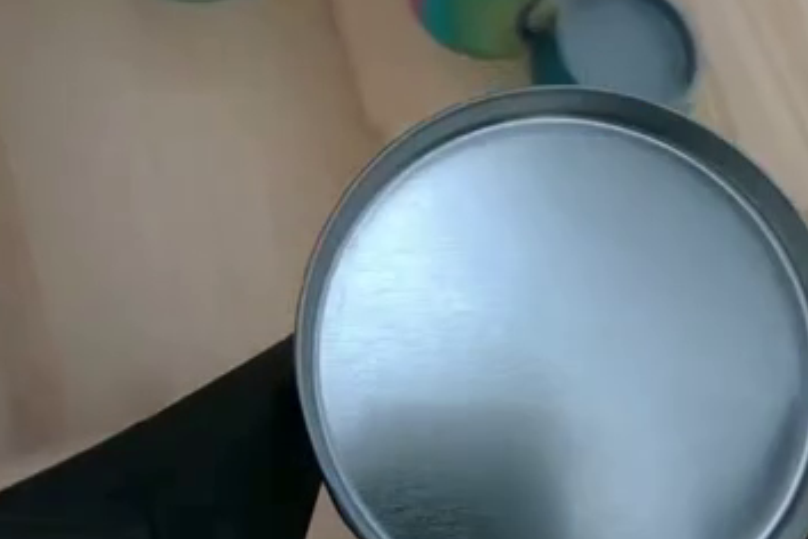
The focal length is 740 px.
measured fingertip distance to the shiny round lid near column 574, row 359 = 18 mm.
